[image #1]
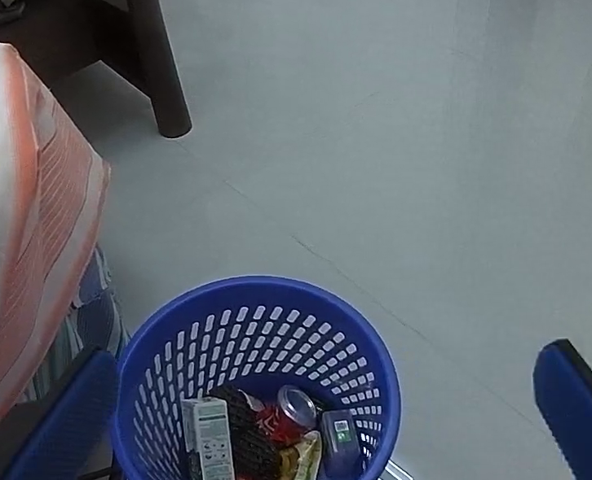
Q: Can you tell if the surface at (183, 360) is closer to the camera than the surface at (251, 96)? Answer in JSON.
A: {"answer": true}
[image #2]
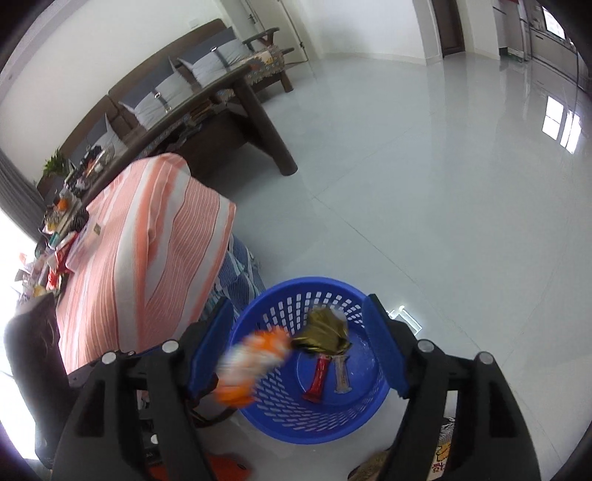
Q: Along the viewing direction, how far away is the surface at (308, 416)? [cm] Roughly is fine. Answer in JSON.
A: {"answer_cm": 33}
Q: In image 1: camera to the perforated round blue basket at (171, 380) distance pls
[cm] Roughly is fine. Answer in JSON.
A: {"answer_cm": 51}
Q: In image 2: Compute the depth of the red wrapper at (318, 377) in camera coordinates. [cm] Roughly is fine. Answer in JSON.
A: {"answer_cm": 44}
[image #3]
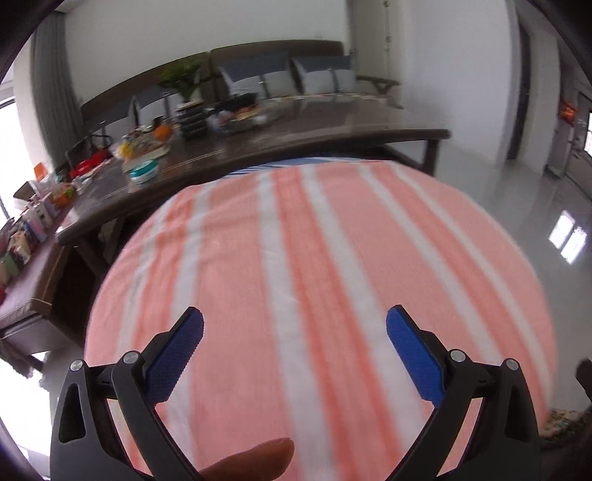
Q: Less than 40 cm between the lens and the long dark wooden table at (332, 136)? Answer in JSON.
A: {"answer": false}
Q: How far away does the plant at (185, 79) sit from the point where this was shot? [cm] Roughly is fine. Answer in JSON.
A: {"answer_cm": 49}
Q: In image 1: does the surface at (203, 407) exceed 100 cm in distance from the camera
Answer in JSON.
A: {"answer": false}
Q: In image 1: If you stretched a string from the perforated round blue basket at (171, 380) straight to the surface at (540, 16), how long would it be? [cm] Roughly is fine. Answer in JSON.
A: {"answer_cm": 166}
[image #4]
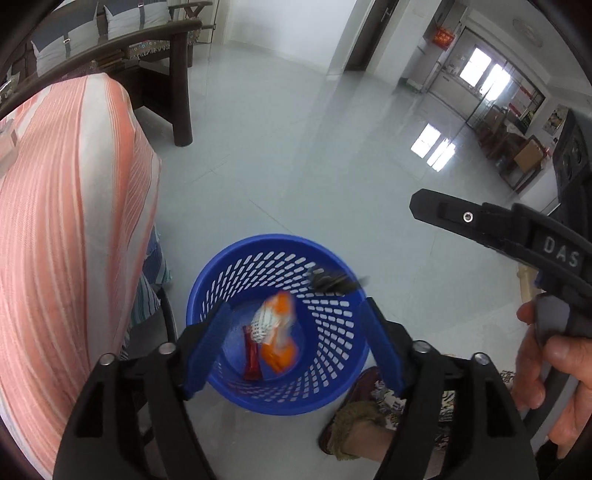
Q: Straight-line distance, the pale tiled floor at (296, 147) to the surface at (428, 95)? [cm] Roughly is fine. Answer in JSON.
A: {"answer_cm": 410}
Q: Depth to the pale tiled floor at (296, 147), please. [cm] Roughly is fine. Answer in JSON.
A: {"answer_cm": 87}
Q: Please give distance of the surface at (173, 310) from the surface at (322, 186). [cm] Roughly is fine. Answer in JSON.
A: {"answer_cm": 62}
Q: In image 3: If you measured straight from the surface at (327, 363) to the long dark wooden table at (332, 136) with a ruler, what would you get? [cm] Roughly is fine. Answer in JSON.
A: {"answer_cm": 52}
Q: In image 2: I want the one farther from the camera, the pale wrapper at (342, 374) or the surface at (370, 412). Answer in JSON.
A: {"answer": "pale wrapper at (342, 374)"}
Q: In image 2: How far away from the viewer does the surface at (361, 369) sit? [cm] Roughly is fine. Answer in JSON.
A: {"answer_cm": 42}
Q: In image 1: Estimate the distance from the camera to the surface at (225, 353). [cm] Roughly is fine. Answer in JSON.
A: {"answer_cm": 56}
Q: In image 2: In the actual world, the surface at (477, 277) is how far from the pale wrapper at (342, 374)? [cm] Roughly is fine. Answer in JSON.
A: {"answer_cm": 42}
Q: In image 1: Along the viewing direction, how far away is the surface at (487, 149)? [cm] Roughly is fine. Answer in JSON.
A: {"answer_cm": 100}
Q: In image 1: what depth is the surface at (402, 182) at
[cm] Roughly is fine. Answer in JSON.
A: {"answer_cm": 94}
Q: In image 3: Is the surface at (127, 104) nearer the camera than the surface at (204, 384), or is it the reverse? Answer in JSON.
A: {"answer": "surface at (204, 384)"}
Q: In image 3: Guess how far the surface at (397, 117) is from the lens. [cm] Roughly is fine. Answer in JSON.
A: {"answer_cm": 70}
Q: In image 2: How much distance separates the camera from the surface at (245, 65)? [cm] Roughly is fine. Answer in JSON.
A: {"answer_cm": 55}
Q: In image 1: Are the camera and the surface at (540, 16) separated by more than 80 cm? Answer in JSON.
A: {"answer": true}
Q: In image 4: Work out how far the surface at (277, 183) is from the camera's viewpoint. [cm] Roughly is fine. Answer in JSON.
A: {"answer_cm": 74}
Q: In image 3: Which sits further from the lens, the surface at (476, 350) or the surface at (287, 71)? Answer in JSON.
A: {"answer": "surface at (287, 71)"}
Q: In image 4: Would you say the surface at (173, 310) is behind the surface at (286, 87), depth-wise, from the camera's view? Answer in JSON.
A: {"answer": false}
